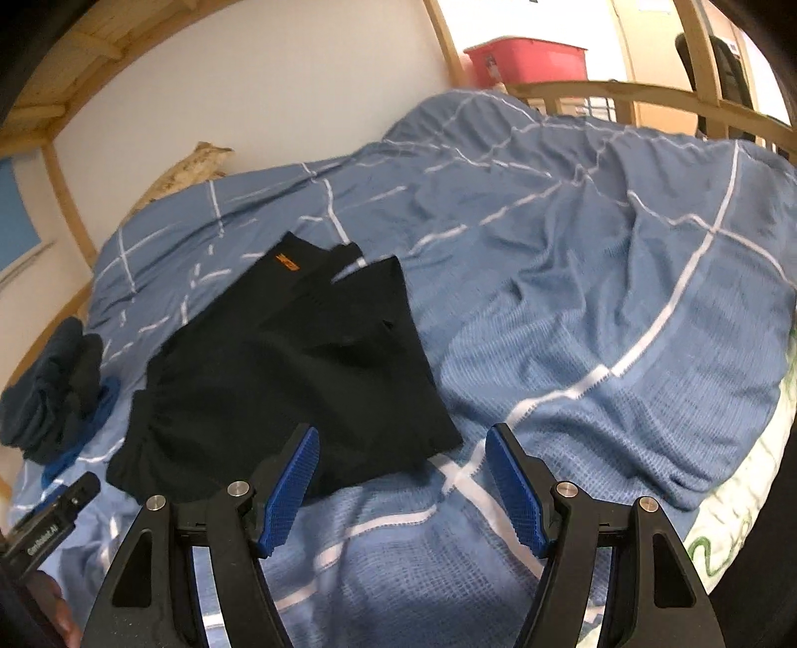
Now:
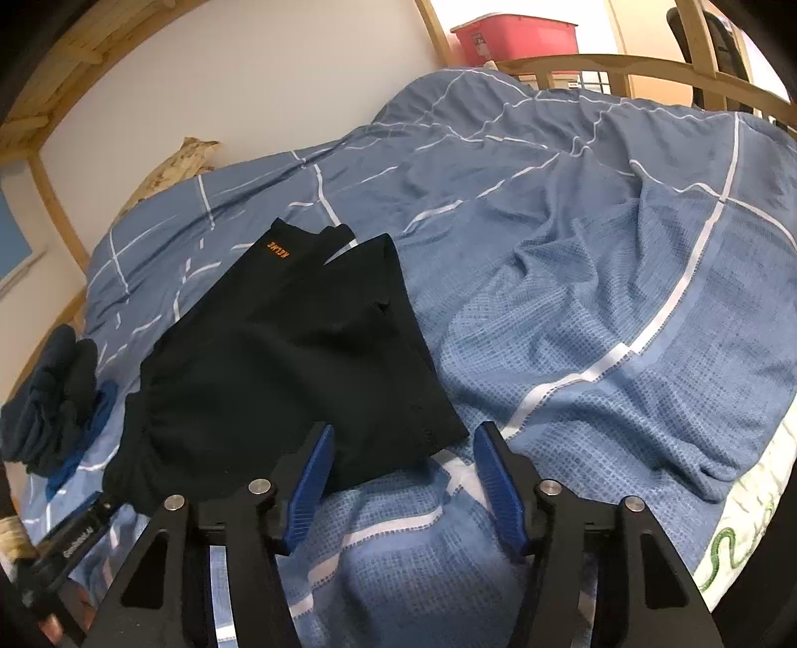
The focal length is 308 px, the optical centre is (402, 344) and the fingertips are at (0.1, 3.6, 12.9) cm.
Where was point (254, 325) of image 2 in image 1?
[264, 333]
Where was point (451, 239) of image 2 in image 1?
[454, 262]
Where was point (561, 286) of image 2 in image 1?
[551, 313]
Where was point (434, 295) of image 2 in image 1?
[436, 316]
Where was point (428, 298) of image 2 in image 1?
[430, 318]
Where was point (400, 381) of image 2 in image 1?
[403, 392]
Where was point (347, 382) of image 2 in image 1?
[354, 391]
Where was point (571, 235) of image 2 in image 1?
[565, 265]
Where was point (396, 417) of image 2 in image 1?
[398, 423]
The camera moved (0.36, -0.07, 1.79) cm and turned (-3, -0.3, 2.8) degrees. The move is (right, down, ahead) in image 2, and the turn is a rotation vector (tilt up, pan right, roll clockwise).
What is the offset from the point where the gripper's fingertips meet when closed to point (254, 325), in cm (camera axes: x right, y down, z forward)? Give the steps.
In image 1: (264, 333)
Lens distortion: too large to triangulate
Estimated depth ≈ 25.0 cm
Right of the camera ≈ -13.1 cm
Down from the camera ≈ -1.7 cm
From the fingertips = (right, down, depth) - fingertips = (-13.1, -1.7, 25.0) - (0.1, 3.6, 12.9) = (-13.2, -5.3, 12.1) cm
Between the fingers? no
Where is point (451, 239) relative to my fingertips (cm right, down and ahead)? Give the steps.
In image 1: (454, 262)
Lens distortion: small
With the camera's turn undone = (454, 262) rotated by (3, 0.3, -2.8) degrees = (452, 242)
Parallax in y = 242 - 239 = 3 px, too small to triangulate
Estimated depth ≈ 26.8 cm
Right of the camera ≈ 4.5 cm
Down from the camera ≈ -9.6 cm
From the fingertips = (right, down, depth) - fingertips = (4.5, -9.6, 26.8) - (0.1, 3.6, 12.9) = (4.4, -13.2, 13.9) cm
Between the fingers? no
